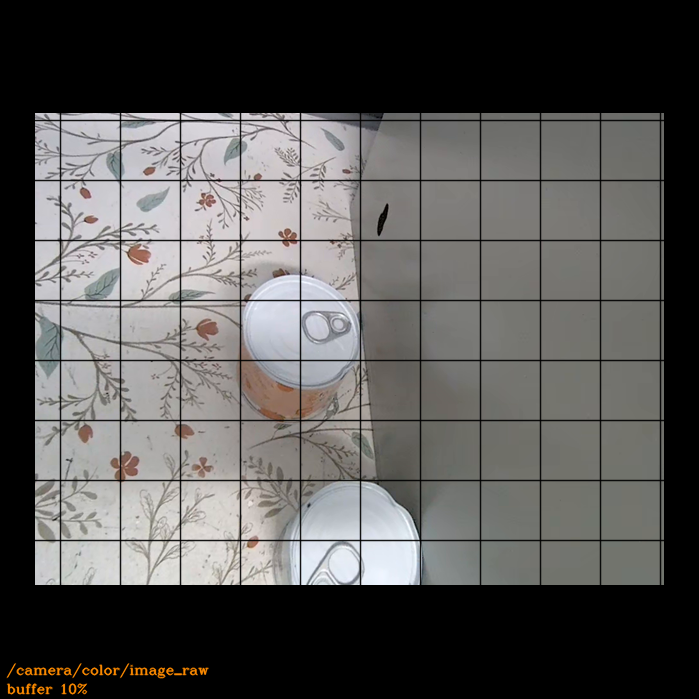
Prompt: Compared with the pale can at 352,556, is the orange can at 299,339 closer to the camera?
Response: No

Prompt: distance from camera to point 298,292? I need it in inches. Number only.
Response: 11.2

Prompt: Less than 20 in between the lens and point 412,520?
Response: Yes

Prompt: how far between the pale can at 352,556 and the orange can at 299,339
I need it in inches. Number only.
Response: 4.9

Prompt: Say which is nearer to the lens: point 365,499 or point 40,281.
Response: point 365,499

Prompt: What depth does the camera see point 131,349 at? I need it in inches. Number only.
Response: 11.8

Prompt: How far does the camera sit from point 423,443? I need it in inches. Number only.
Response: 9.7

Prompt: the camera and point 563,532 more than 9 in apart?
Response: No

